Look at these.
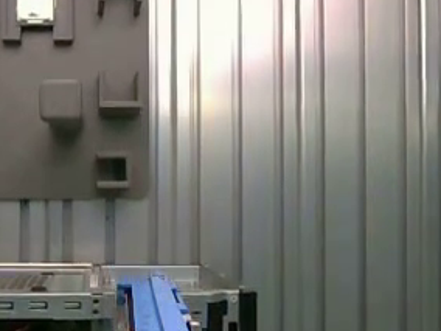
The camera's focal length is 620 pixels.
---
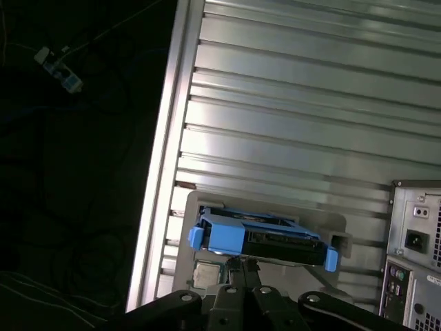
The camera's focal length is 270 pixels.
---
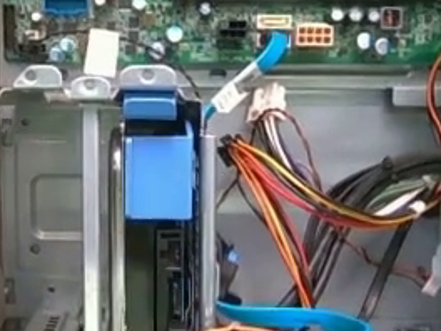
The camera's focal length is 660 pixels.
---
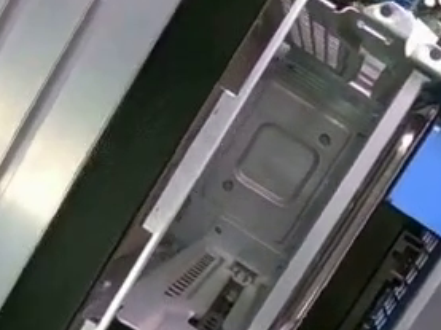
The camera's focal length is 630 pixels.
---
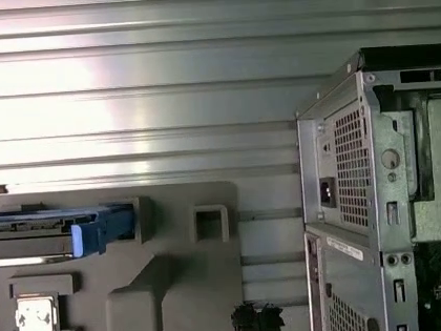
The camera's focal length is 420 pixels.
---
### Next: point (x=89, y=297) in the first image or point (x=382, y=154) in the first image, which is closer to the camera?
Point (x=89, y=297) in the first image

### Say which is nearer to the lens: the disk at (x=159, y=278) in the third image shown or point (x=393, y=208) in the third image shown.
The disk at (x=159, y=278) in the third image shown

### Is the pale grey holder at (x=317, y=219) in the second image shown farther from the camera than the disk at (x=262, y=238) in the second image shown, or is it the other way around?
The pale grey holder

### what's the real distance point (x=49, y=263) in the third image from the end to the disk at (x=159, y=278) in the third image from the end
16.5 centimeters

